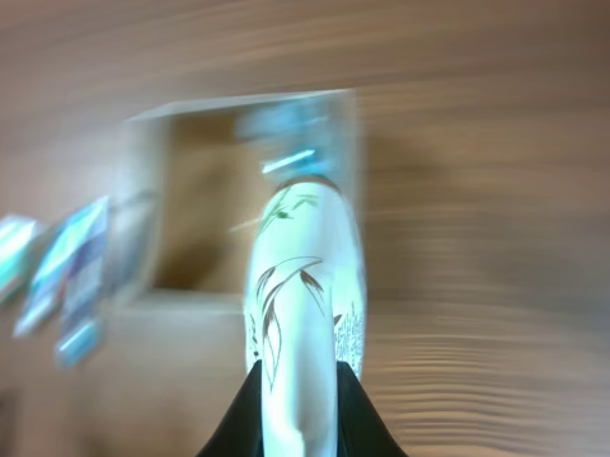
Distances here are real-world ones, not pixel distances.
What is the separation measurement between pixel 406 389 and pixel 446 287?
109mm

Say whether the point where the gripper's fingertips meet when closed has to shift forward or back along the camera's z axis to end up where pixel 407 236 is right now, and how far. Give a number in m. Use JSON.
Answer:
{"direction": "forward", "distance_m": 0.335}

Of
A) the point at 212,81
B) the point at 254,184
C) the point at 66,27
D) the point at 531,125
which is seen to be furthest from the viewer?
the point at 66,27

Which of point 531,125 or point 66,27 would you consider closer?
point 531,125

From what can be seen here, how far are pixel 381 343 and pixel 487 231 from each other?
6.12 inches

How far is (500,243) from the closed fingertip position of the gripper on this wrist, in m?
0.367

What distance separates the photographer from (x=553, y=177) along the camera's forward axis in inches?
15.84

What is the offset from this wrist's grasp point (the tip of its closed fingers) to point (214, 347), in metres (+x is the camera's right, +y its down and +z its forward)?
(-0.103, 0.099, 0.370)

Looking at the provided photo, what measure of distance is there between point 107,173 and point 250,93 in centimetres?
21.4

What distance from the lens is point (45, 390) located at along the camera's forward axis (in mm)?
512

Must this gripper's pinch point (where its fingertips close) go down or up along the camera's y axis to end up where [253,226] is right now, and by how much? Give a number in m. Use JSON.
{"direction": "up", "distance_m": 0.037}

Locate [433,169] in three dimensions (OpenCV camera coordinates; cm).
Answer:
(13.6, -6.2, 43.3)

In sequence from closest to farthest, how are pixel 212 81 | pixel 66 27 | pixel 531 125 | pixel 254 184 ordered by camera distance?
pixel 531 125, pixel 254 184, pixel 212 81, pixel 66 27

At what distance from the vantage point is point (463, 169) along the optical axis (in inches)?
16.73

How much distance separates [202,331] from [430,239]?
0.272 metres

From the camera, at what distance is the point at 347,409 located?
0.068m

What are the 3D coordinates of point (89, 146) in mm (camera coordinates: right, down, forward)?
(-286, -109, 548)

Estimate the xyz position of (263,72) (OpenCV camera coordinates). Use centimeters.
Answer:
(-5.0, -18.9, 49.9)

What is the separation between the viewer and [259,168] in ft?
1.582

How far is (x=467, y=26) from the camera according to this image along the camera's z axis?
445 mm

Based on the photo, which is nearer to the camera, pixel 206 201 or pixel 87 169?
pixel 206 201

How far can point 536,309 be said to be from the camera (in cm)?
39.0

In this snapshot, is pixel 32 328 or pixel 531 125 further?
pixel 32 328

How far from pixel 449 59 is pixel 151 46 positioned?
0.379m

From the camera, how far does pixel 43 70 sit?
0.588m

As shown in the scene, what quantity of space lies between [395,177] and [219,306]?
244 millimetres

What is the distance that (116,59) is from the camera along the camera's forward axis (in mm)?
558
